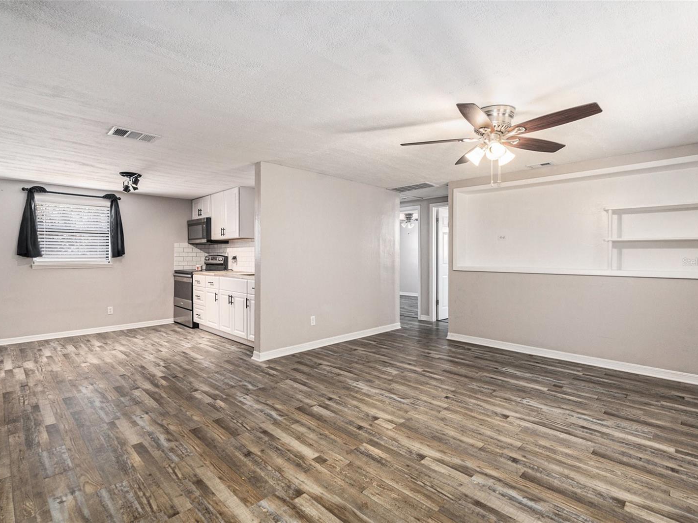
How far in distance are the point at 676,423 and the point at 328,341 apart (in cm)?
353

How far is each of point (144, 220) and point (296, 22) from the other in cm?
573

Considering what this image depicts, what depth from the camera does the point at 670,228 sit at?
4.17m

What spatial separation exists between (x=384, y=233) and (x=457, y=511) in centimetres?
461

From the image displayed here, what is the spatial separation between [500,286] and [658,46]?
11.3 ft

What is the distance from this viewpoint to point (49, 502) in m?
1.93

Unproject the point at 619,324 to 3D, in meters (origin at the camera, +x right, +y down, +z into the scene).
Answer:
(2.91, 0.68, 4.33)

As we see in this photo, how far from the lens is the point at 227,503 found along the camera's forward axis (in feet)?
6.44

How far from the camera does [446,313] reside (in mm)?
7387

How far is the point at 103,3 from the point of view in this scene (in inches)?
66.3

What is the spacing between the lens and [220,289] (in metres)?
5.64

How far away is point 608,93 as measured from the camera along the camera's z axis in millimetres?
2695

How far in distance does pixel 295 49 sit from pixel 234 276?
389cm

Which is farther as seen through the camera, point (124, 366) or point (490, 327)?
point (490, 327)

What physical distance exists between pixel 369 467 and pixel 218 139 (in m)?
2.97

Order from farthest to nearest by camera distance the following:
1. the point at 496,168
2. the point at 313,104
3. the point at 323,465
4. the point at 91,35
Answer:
the point at 496,168 → the point at 313,104 → the point at 323,465 → the point at 91,35

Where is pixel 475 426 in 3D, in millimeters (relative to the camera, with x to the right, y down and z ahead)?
(914, 1200, 2871)

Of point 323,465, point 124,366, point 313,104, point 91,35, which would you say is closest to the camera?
point 91,35

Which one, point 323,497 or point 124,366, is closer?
point 323,497

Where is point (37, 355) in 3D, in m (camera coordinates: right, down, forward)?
(-3.82, 1.15, 4.62)

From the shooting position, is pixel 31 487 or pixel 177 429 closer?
pixel 31 487

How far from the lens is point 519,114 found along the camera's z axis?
3050 millimetres

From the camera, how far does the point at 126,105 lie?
276 cm
